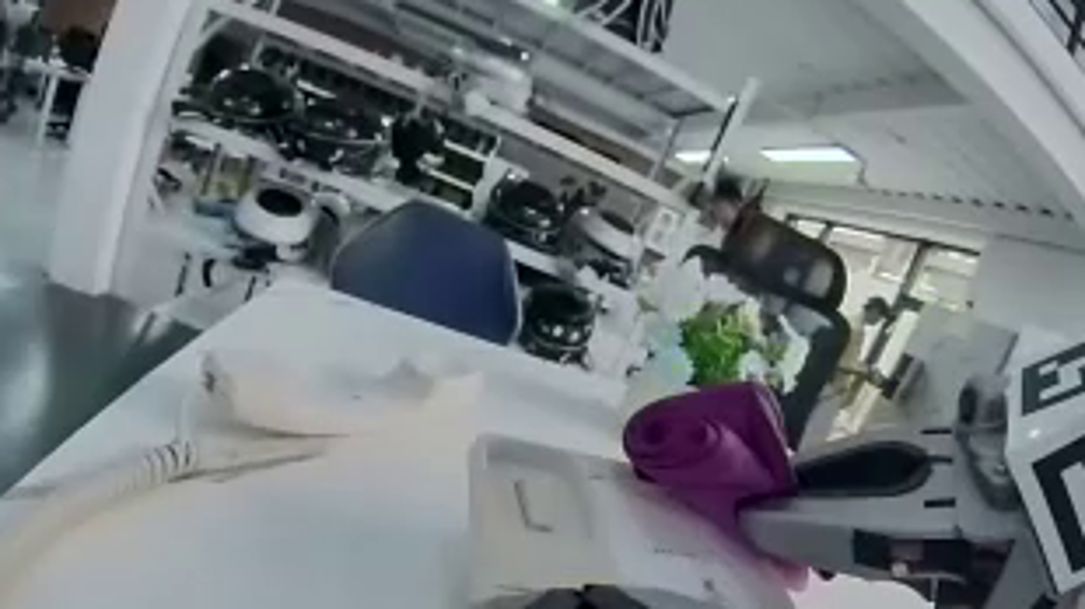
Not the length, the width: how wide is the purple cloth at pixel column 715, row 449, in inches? About 2.7 in
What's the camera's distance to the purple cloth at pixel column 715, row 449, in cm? About 23.8 cm
